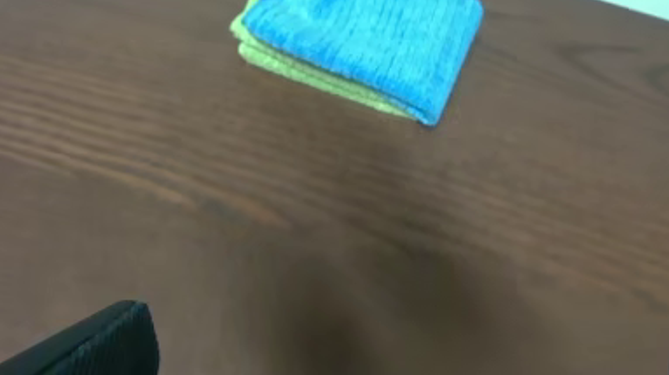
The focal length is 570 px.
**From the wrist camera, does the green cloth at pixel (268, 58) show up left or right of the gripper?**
left

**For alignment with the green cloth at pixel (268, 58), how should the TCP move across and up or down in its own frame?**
107 mm left and 66 mm down

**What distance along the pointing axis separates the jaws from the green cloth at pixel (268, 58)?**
about 337 mm

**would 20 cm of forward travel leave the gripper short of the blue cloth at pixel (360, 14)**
yes

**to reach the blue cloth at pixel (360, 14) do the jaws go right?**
no

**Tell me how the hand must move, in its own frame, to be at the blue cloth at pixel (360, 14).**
37 mm left, 36 mm down and 349 mm forward

